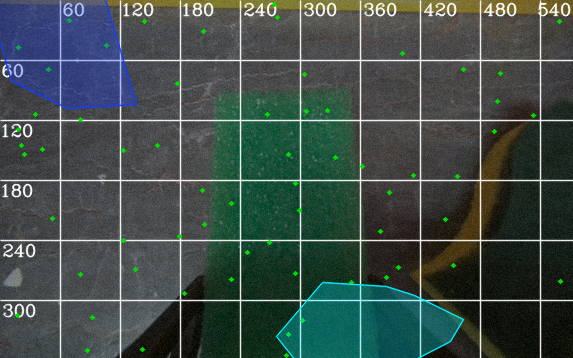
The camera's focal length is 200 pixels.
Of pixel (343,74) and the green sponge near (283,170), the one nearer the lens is the green sponge near (283,170).
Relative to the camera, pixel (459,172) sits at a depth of 11.0 centimeters.
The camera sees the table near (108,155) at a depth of 11.5 centimeters.
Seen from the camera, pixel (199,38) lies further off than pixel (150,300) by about 3.4 centimeters.
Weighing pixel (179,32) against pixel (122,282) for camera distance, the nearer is pixel (122,282).
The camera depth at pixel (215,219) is 10.3 centimeters.
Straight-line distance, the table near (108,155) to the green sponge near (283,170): 10.2 centimeters.
